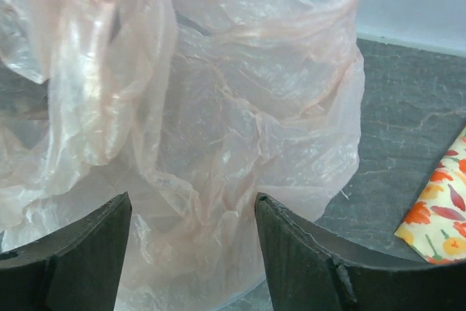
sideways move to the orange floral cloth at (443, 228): Right: 13 inches.
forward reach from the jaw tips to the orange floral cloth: 4 inches.
